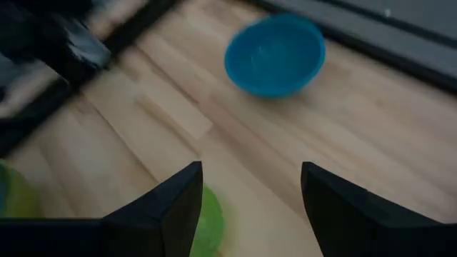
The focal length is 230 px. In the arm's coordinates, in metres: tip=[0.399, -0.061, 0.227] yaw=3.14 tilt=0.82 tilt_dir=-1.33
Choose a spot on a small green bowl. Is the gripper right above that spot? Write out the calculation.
Small green bowl: pixel (208, 221)
Spot straight below the gripper: (280, 213)
Offset right in the image ≈ -0.102 m
Offset up in the image ≈ -0.010 m
Image right, in the arm's axes = (cos(yaw), sin(yaw)) = (cos(3.14), sin(3.14)) = (-1.000, 0.002)
Image up, in the arm's axes = (-sin(yaw), cos(yaw)) = (-0.002, -1.000)
Move = offset right * image right + offset up * image up = -0.102 * (-1.000, 0.002) + (-0.010) * (-0.002, -1.000) = (0.102, 0.010) m
Target = tip + move = (0.399, -0.061) + (0.102, 0.010) = (0.501, -0.051) m
Length of the move = sqrt(0.102^2 + 0.010^2) = 0.102 m
Lined up (within 0.02 m)? 0.102 >= 0.02, so no
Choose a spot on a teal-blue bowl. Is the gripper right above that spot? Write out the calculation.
Teal-blue bowl: pixel (275, 53)
Spot straight below the gripper: (280, 213)
Offset right in the image ≈ 0.016 m (measured parallel to the ground, though from here the point appears left of the landing spot)
Offset up in the image ≈ 0.258 m
Image right, in the arm's axes = (cos(yaw), sin(yaw)) = (cos(3.14), sin(3.14)) = (-1.000, 0.002)
Image up, in the arm's axes = (-sin(yaw), cos(yaw)) = (-0.002, -1.000)
Move = offset right * image right + offset up * image up = 0.016 * (-1.000, 0.002) + 0.258 * (-0.002, -1.000) = (-0.017, -0.258) m
Target = tip + move = (0.399, -0.061) + (-0.017, -0.258) = (0.382, -0.319) m
Length of the move = sqrt((-0.017)^2 + (-0.258)^2) = 0.259 m
Lined up (within 0.02 m)? 0.259 >= 0.02, so no
